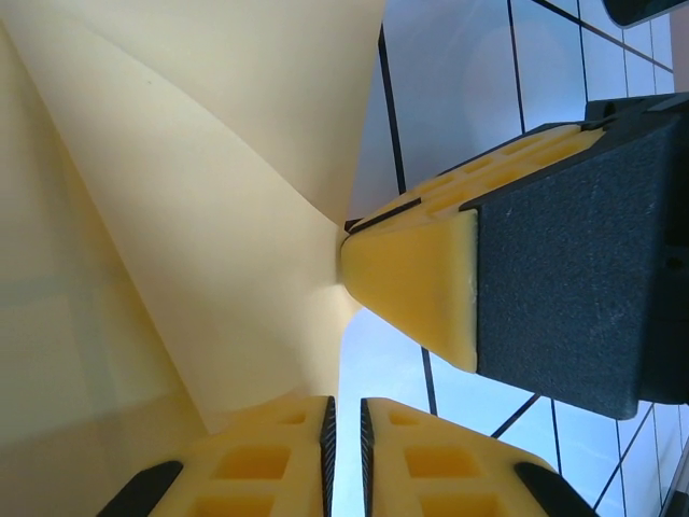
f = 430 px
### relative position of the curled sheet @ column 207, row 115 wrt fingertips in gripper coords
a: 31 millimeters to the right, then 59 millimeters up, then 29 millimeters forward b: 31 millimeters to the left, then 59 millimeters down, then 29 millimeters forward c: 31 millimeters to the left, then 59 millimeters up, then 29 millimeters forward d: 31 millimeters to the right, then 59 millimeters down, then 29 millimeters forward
c

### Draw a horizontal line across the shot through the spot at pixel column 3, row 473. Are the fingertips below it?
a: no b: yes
a

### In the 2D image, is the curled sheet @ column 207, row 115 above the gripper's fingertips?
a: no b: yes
b

